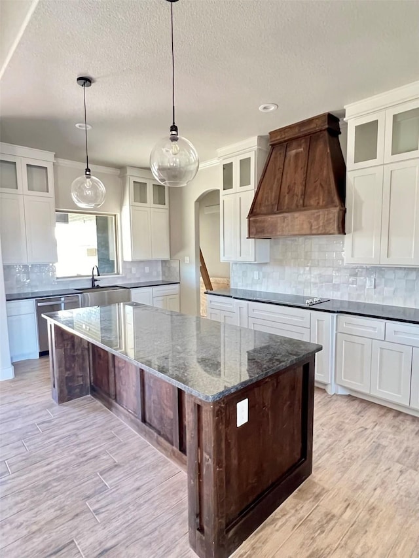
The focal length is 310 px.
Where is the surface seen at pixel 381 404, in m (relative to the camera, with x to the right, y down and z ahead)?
(1.65, 1.21, 3.00)

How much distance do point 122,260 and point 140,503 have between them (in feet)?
14.3

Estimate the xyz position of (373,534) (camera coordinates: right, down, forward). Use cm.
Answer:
(87, 135, 165)

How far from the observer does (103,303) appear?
16.1 feet

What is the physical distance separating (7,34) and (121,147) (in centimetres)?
210

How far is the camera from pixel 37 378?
12.2 ft

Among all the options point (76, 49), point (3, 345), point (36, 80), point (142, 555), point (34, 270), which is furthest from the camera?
point (34, 270)

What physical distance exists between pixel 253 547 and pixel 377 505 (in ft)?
2.65

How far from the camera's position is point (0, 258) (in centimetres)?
359

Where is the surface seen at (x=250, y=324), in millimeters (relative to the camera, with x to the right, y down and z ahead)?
(518, 571, 3949)

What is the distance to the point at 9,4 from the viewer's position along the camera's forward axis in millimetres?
2121

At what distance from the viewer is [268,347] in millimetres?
1899

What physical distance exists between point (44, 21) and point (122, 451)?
292 centimetres

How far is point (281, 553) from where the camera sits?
156cm

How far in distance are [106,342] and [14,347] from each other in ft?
9.85

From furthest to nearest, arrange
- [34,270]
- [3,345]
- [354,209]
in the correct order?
[34,270] > [3,345] > [354,209]

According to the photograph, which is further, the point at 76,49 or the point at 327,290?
the point at 327,290

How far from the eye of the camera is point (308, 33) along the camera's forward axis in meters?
2.02

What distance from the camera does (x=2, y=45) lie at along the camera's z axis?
2328mm

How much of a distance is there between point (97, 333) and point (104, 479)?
38.1 inches

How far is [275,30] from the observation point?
6.52 feet

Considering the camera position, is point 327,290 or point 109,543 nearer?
point 109,543

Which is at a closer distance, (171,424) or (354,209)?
(171,424)
